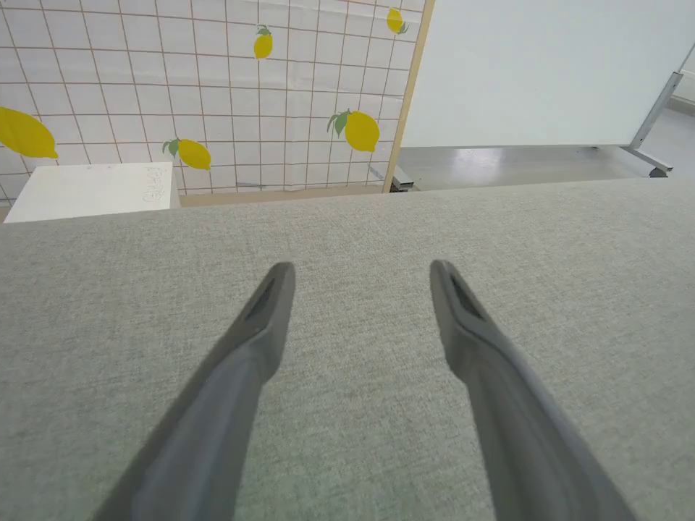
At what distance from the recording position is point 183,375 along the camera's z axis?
0.13m

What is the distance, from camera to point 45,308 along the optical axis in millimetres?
145

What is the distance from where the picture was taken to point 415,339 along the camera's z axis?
155 mm

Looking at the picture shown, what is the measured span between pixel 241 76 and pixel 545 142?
1052mm

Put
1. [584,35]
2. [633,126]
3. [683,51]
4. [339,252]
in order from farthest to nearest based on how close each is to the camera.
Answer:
[633,126]
[683,51]
[584,35]
[339,252]

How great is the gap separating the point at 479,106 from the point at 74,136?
97.5 cm

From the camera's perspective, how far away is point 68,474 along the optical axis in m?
0.10

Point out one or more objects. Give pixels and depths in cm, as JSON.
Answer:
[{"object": "whiteboard", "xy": [552, 71], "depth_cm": 100.7}, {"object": "lemon-print wall", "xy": [140, 95], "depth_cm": 56.4}, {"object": "white box", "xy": [93, 190], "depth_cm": 56.3}]

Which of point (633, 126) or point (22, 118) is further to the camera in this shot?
point (633, 126)

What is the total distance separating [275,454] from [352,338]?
0.177ft

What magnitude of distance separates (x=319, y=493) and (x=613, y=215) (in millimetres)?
306

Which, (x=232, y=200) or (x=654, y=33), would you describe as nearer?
(x=232, y=200)

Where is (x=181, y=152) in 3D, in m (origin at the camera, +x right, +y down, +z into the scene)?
(-0.310, -0.202, 0.649)

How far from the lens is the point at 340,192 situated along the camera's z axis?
827 millimetres

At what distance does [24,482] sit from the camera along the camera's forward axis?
0.10 m

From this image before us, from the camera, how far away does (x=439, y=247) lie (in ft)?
0.70

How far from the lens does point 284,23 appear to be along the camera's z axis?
56.1cm

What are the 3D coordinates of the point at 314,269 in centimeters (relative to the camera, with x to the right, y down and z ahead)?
(-1.7, 0.4, 18.4)
